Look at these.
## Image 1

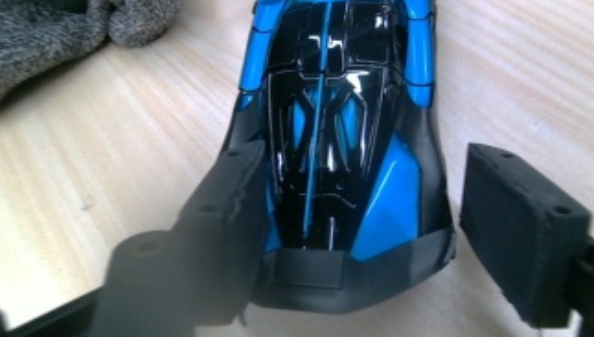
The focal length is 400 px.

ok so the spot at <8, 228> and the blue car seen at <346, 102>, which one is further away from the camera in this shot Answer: spot at <8, 228>
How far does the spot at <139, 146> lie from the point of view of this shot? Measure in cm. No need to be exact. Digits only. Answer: 16
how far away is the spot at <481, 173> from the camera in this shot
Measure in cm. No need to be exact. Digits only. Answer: 8
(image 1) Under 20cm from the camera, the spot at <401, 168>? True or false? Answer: True
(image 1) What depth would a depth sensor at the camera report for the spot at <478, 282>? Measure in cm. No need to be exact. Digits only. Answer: 11
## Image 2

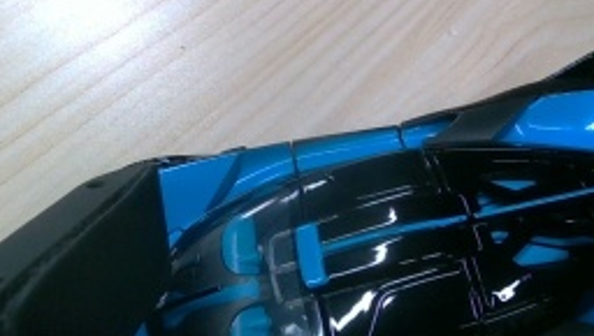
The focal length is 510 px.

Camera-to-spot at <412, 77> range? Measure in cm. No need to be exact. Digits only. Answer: 15
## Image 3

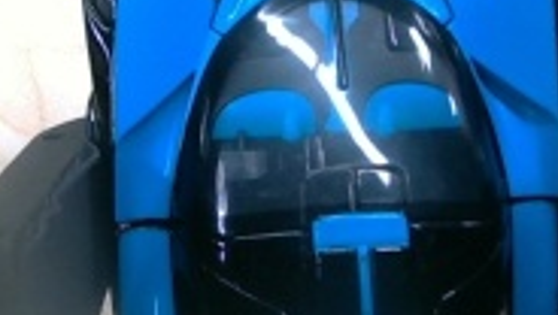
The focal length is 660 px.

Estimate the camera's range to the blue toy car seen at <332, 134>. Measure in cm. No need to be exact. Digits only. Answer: 8
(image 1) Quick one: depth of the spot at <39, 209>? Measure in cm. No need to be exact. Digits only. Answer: 17
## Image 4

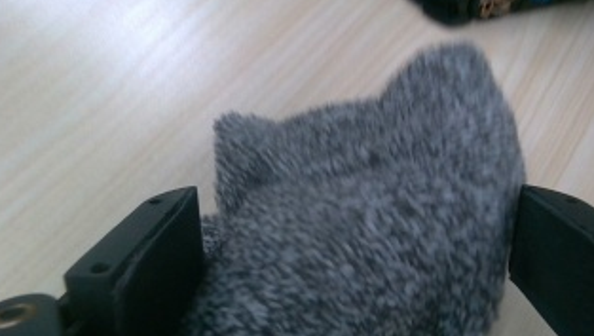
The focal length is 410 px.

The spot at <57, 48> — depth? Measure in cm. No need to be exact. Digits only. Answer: 21
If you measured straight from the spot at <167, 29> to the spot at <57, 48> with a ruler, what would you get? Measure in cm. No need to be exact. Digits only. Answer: 6
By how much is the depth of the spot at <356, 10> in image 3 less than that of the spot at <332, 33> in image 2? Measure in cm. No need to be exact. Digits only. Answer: 9
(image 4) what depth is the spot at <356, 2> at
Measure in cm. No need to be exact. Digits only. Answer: 20
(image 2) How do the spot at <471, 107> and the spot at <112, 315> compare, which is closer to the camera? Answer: spot at <112, 315>
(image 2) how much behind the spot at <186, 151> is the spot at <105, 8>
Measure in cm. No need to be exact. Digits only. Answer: 3
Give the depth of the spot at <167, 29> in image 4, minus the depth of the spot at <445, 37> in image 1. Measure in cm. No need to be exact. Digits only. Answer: 6
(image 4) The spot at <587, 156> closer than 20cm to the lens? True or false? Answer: True
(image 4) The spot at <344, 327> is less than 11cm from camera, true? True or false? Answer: True
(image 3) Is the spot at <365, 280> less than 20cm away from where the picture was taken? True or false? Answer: True
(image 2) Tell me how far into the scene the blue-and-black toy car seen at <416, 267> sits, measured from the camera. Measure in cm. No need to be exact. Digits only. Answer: 9
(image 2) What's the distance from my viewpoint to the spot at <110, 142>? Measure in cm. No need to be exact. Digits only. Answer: 15
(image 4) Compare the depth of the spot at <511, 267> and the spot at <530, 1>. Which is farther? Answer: spot at <530, 1>
